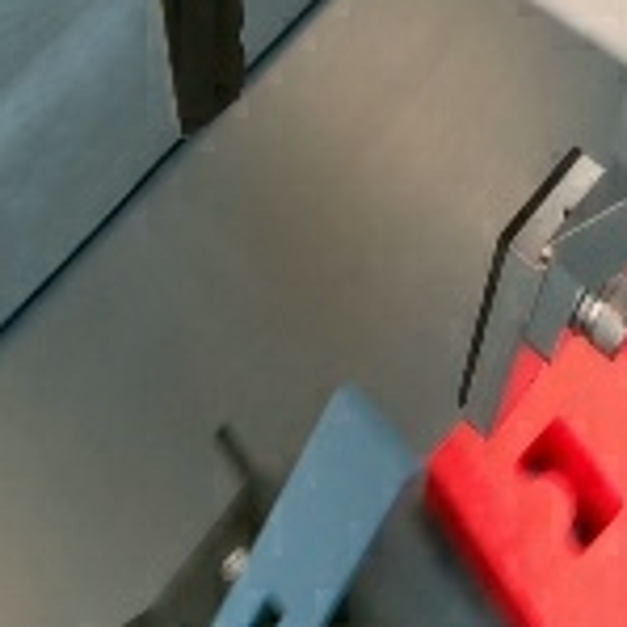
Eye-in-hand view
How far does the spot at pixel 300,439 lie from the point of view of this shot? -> Somewhere near 14.6 in.
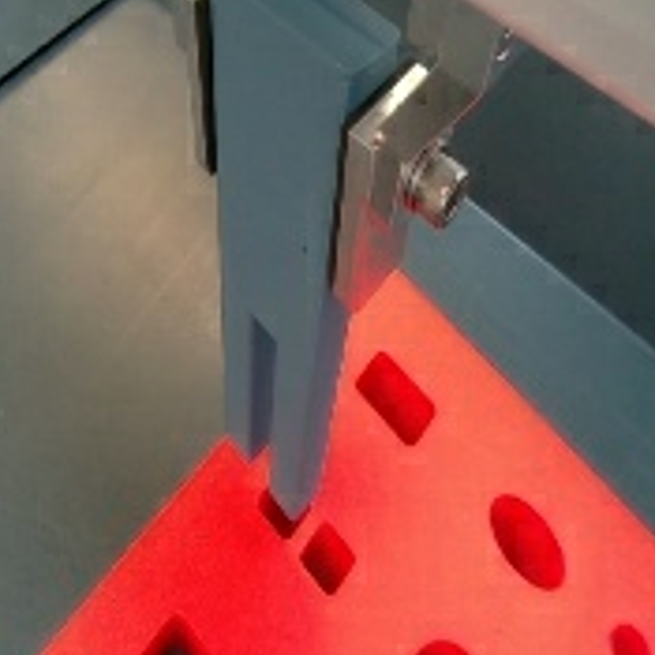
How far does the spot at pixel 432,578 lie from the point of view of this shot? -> Somewhere near 10.1 in.
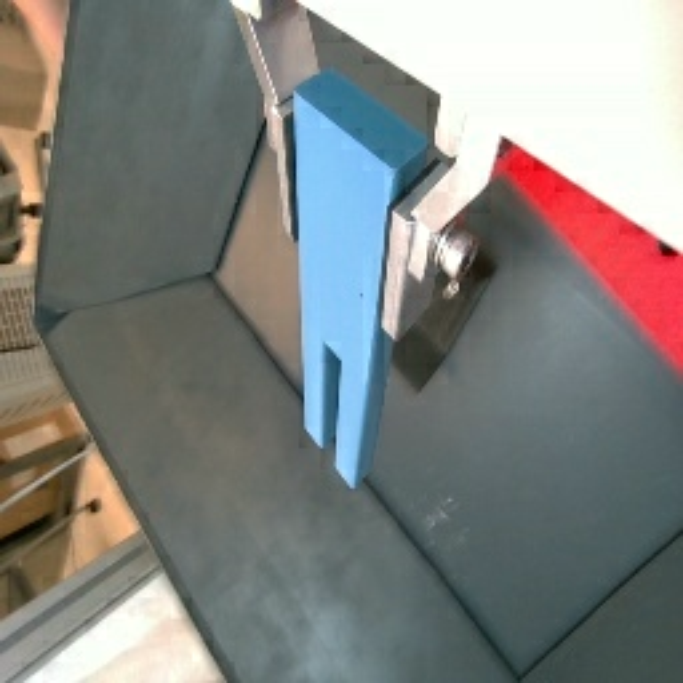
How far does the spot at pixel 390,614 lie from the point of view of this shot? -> Somewhere near 16.8 in.
